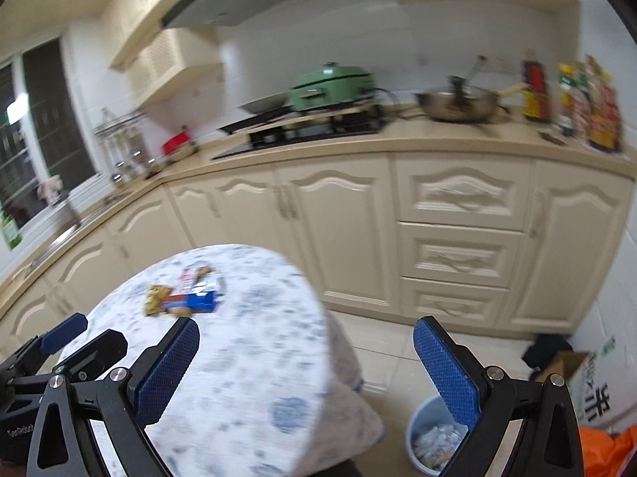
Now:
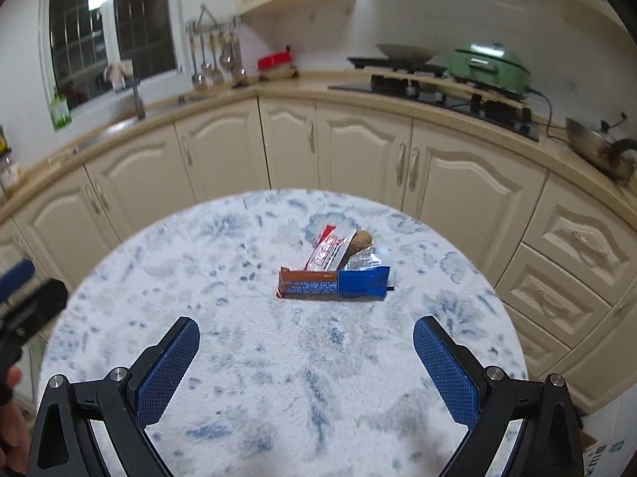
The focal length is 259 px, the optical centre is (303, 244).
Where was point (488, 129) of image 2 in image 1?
[327, 145]
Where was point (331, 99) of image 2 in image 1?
[212, 170]
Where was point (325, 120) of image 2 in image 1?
[215, 187]
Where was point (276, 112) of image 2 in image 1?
[181, 192]
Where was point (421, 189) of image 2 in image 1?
[303, 216]
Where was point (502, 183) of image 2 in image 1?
[359, 182]
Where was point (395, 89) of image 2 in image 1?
[262, 141]
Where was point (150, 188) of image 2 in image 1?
[101, 284]
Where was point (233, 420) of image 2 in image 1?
hidden
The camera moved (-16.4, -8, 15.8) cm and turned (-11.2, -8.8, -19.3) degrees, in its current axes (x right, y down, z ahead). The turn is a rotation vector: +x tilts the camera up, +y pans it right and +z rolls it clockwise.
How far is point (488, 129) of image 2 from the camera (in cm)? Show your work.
In image 1: (327, 145)
Lens distortion: too large to triangulate
Depth: about 45.8 cm
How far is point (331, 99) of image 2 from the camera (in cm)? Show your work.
In image 1: (212, 170)
Lens distortion: too large to triangulate
Depth: about 78.6 cm
